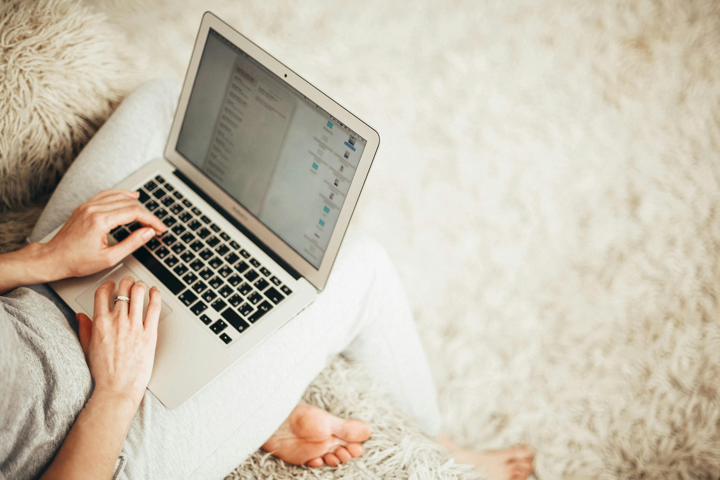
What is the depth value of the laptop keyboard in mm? 650
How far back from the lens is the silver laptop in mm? 677
